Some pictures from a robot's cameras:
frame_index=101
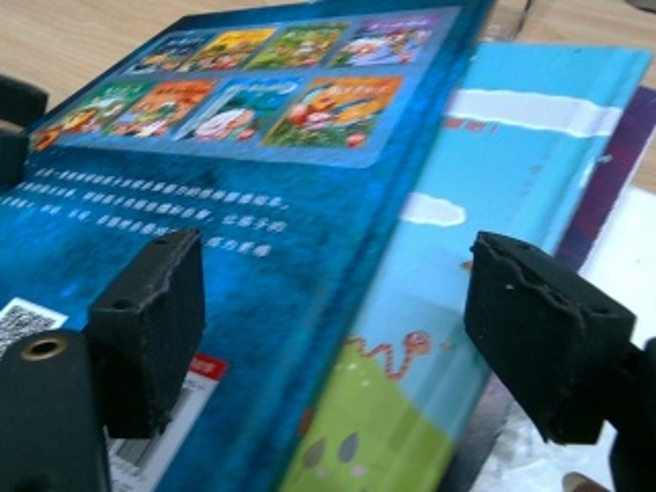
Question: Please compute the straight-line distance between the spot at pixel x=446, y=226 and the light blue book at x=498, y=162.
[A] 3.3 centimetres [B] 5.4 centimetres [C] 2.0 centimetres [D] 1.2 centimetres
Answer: [A]

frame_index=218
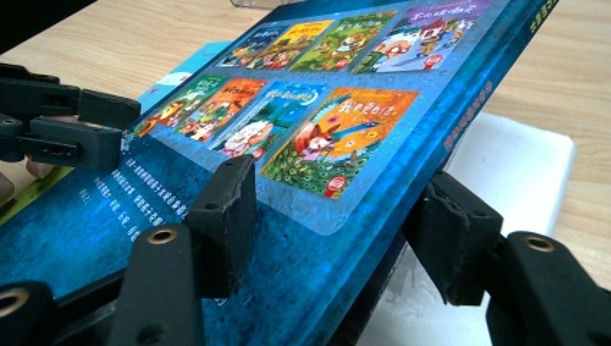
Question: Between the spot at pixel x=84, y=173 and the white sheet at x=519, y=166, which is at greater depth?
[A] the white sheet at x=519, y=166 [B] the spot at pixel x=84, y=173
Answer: [B]

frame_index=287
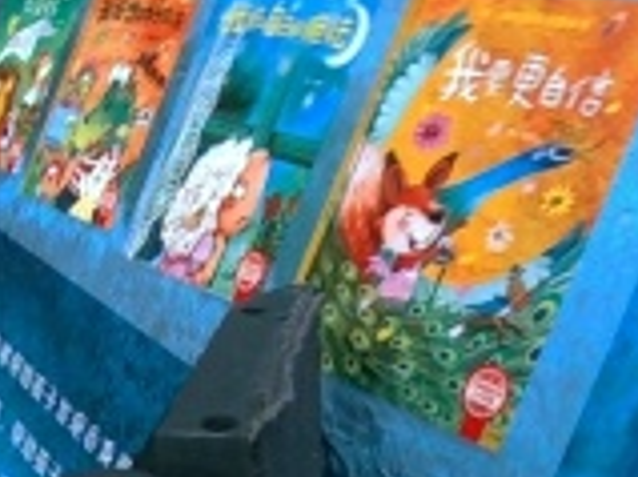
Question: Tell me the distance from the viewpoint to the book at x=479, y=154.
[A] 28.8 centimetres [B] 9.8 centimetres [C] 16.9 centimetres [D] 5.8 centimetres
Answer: [B]

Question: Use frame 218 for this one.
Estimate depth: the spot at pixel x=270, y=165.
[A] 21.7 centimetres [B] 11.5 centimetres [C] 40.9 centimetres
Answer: [B]

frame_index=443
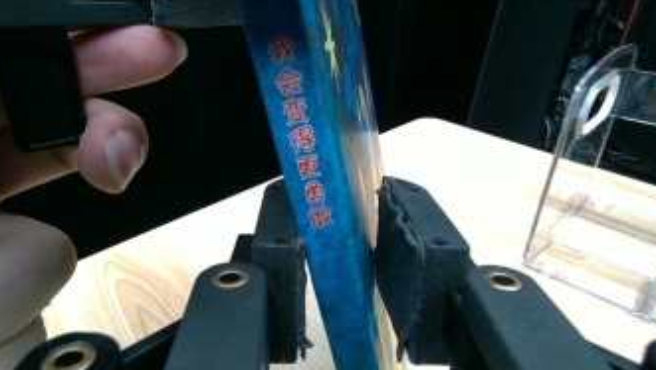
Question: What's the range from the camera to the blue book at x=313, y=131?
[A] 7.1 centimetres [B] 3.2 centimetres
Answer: [A]

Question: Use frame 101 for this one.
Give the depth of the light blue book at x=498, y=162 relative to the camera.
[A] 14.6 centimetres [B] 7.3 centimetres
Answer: [A]

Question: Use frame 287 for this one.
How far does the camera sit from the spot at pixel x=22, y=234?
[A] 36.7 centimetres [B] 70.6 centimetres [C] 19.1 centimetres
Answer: [C]

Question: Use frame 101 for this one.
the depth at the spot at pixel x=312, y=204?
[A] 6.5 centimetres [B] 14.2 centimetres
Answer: [B]

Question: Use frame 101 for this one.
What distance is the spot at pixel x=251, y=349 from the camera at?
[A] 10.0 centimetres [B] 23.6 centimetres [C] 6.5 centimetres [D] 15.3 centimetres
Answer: [A]

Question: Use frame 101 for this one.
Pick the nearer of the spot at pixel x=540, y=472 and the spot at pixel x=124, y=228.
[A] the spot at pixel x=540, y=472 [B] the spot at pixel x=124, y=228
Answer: [A]

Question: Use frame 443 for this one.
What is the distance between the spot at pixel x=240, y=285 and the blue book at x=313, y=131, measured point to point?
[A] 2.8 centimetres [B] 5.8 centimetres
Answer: [A]

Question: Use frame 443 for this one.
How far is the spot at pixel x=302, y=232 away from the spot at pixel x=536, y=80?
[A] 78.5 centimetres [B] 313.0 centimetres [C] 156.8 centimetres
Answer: [C]

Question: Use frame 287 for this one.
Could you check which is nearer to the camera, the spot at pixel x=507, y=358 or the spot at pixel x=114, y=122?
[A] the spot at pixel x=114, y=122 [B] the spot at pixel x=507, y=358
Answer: [B]

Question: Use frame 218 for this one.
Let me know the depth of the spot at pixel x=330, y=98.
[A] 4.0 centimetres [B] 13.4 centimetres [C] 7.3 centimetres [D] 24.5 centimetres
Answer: [B]

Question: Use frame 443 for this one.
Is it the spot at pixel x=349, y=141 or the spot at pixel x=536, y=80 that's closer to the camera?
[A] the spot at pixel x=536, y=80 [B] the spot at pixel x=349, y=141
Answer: [B]

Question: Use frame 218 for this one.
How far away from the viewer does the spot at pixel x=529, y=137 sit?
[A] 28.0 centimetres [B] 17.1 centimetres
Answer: [B]

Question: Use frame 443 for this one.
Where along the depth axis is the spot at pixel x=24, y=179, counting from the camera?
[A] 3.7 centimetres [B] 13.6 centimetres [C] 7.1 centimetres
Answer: [B]

